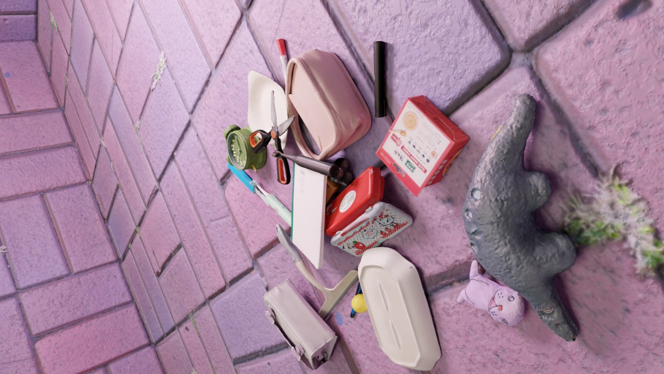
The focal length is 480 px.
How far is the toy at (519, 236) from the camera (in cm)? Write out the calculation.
Endpoints: (514, 106), (575, 338)
Real span ≈ 33.9 cm
Span in the image = √((575 − 514)² + (338 − 106)²) = 240 px
Distance from the camera = focal length × real span ÷ span in the image = 480 × 33.9 ÷ 240 = 67.8 cm
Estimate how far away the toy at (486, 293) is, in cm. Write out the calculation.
Endpoints: (462, 289), (522, 319)
Real span ≈ 10.6 cm
Span in the image = √((522 − 462)² + (319 − 289)²) = 67 px
Distance from the camera = focal length × real span ÷ span in the image = 480 × 10.6 ÷ 67 = 75.9 cm
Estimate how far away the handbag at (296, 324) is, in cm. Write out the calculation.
Endpoints: (273, 287), (327, 361)
Real span ≈ 22.9 cm
Span in the image = √((327 − 273)² + (361 − 287)²) = 92 px
Distance from the camera = focal length × real span ÷ span in the image = 480 × 22.9 ÷ 92 = 119.5 cm
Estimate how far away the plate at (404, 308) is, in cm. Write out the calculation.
Endpoints: (381, 246), (421, 370)
Real span ≈ 25.9 cm
Span in the image = √((421 − 381)² + (370 − 246)²) = 130 px
Distance from the camera = focal length × real span ÷ span in the image = 480 × 25.9 ÷ 130 = 95.6 cm
